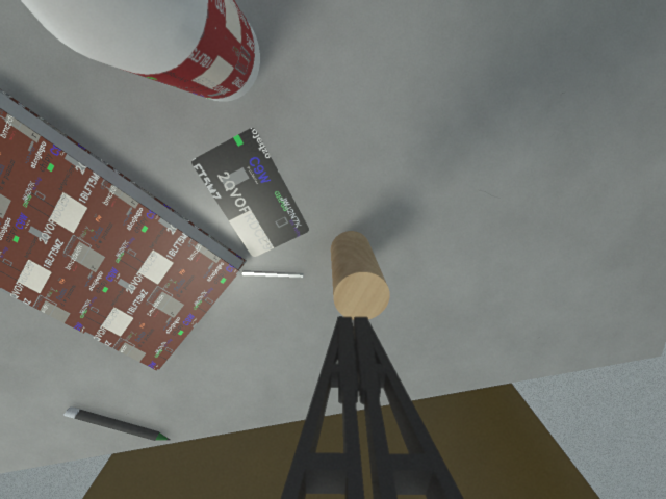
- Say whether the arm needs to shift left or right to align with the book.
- left
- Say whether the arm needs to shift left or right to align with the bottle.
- left
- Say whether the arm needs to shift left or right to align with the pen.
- left
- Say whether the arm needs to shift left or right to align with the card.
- left
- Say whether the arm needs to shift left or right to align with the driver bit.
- left
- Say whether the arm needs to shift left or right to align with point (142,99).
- left
